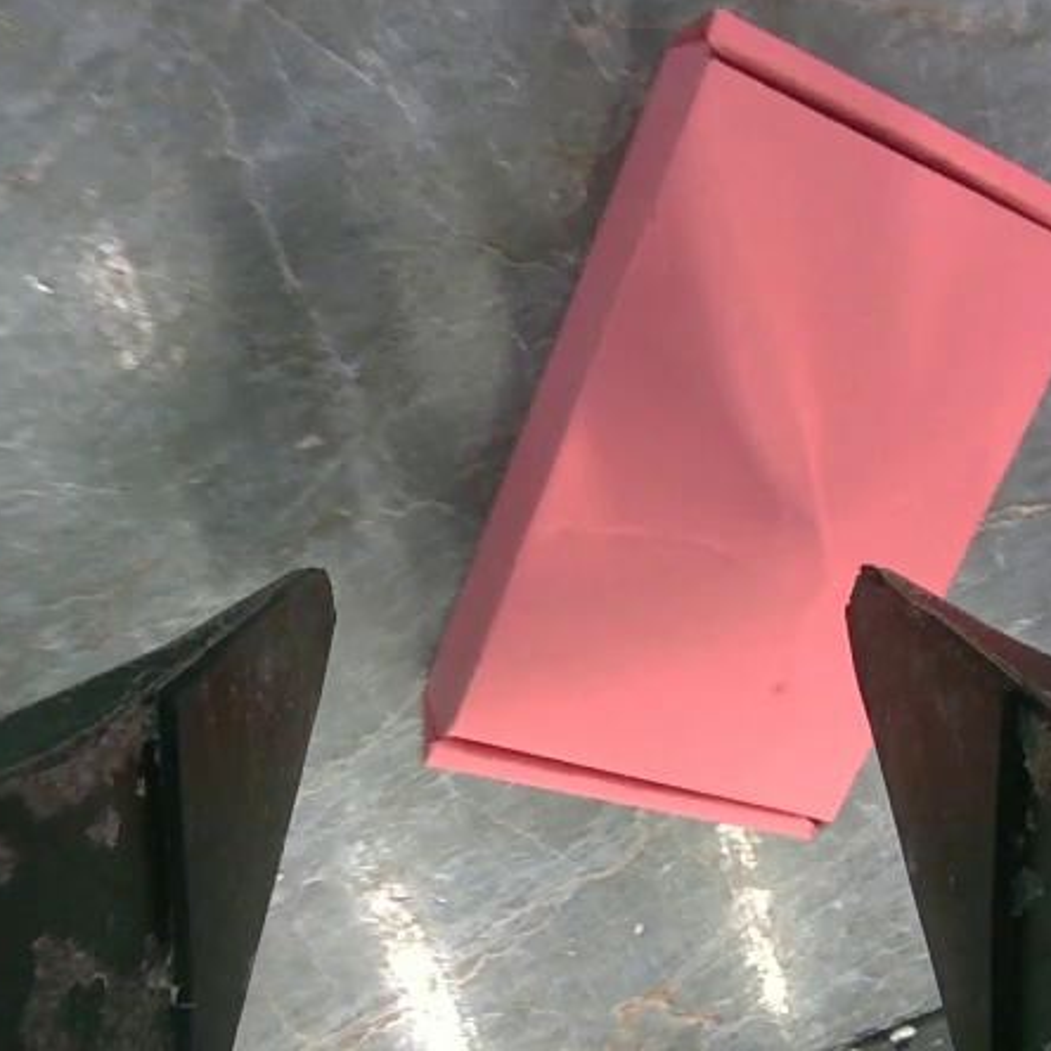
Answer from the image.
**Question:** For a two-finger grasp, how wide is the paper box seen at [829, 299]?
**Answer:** approx. 8.2 centimeters

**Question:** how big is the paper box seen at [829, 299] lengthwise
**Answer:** approx. 12.7 centimeters

